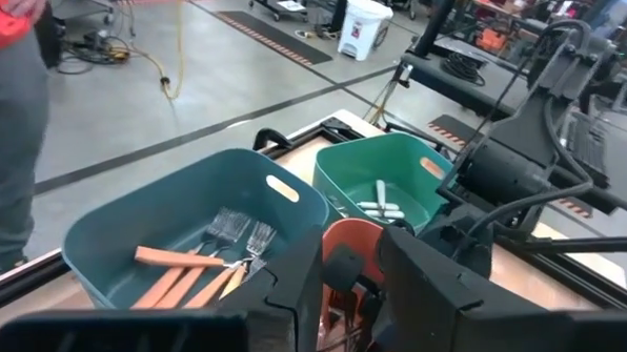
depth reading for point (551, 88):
0.33 metres.
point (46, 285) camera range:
0.40 metres.
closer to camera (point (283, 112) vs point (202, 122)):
Point (202, 122).
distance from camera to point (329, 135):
0.83 metres.
